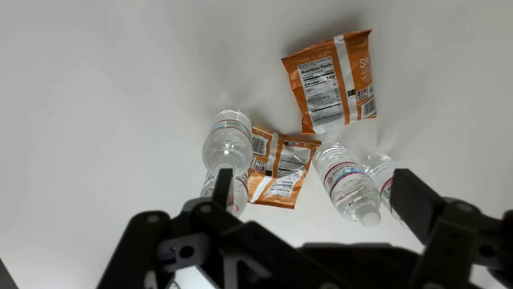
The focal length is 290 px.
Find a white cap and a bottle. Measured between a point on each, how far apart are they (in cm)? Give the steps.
White cap: pixel (367, 213), depth: about 35.9 cm
Bottle: pixel (350, 187), depth: about 38.2 cm
Gap in the image plane: about 3.2 cm
Depth gap = 38.2 - 35.9 = 2.3 cm
Total distance = sqrt(gap in the image plane^2 + depth gap^2) = sqrt(3.2^2 + 2.3^2) = 3.9 cm
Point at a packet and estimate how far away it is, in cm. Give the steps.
Location: (328, 68)
Edge pixels: (325, 40), (348, 123)
Size in pixels = sqrt((348 - 325)^2 + (123 - 40)^2) = 86 px
True size: about 13.8 cm
Depth = focal length * true size / size in pixels = 290 * 13.8 / 86 = 46.5 cm
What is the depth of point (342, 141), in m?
0.53
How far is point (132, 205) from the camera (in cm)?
55.8
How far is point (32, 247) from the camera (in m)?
0.58
